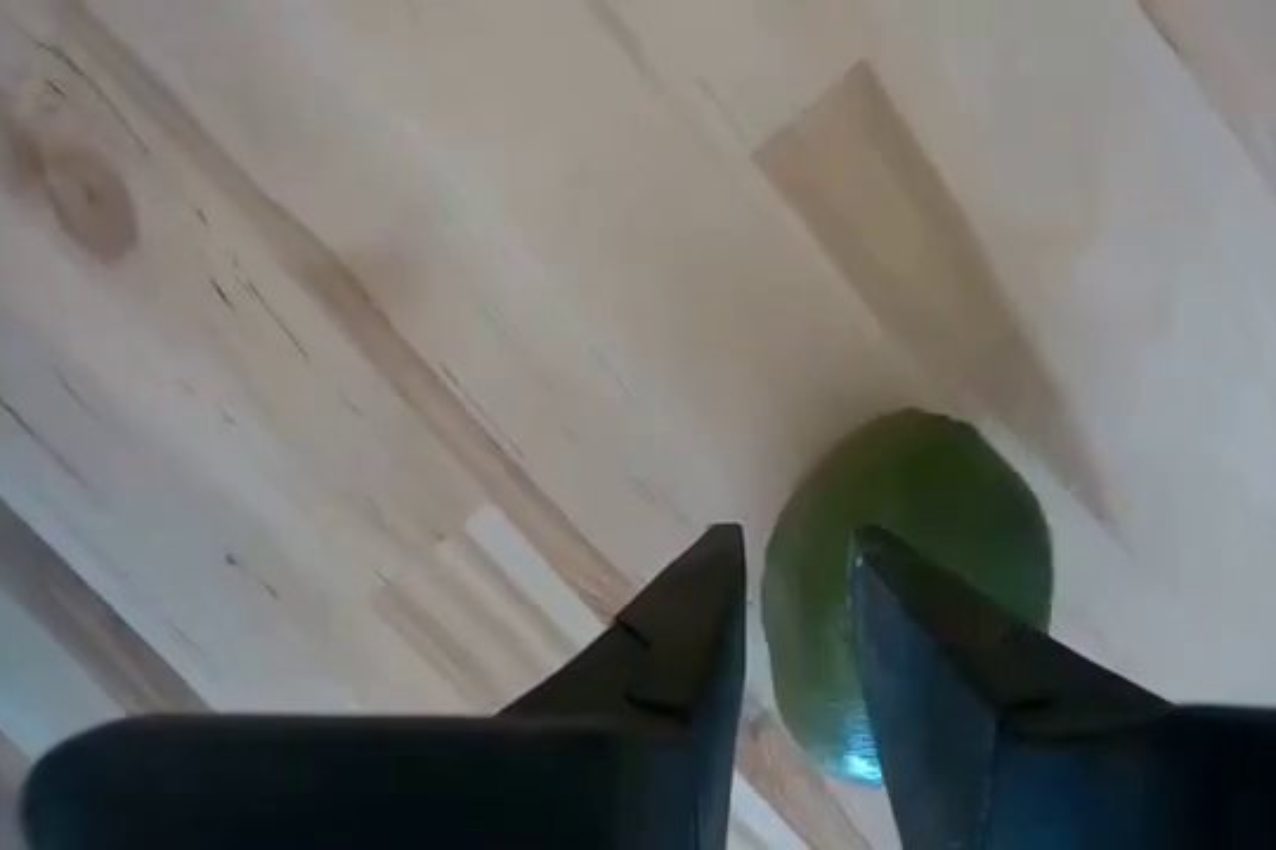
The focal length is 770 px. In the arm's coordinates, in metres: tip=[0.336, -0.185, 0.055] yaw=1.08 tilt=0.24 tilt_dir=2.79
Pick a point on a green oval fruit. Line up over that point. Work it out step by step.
Green oval fruit: at (915, 480)
Going straight down, the gripper lands at: (796, 512)
Offset right in the image ≈ 0.021 m
Offset up in the image ≈ 0.007 m
Image right, in the arm's axes = (cos(yaw), sin(yaw)) = (cos(1.08), sin(1.08)) = (0.471, 0.882)
Image up, in the arm's axes = (-sin(yaw), cos(yaw)) = (-0.882, 0.471)
Move = offset right × image right + offset up × image up = 0.021 × (0.471, 0.882) + 0.007 × (-0.882, 0.471) = (0.004, 0.022) m
New position = tip + move = (0.336, -0.185) + (0.004, 0.022) = (0.340, -0.163) m
Length of the move = √(0.004² + 0.022²) = 0.022 m
Lined up before the move (within 0.02 m)? 0.022 ≥ 0.02, so no
